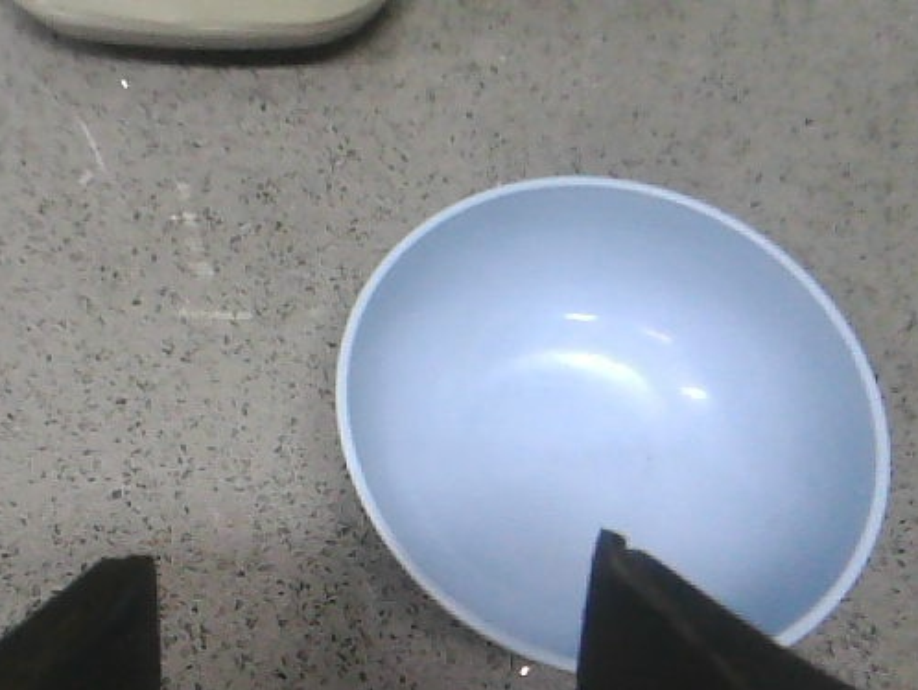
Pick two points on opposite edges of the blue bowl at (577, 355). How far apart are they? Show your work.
Actual size: about 13.2 cm
Opposite edges: (343, 449), (876, 386)
Size in pixels = sqrt((876 - 343)^2 + (449 - 386)^2) = 537 px
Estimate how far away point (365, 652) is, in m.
0.248
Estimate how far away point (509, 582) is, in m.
0.254
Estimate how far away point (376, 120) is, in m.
0.325
